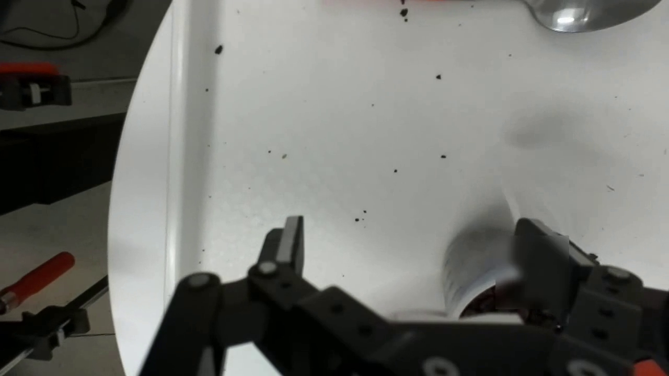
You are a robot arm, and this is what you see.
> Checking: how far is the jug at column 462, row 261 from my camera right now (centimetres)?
25.3 cm
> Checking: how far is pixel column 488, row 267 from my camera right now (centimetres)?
21.6 cm
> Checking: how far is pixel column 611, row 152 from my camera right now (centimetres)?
25.7 cm
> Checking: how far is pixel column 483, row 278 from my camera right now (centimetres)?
20.4 cm
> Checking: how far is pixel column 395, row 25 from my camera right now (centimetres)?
24.9 cm
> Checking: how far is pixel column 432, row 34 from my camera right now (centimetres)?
24.8 cm
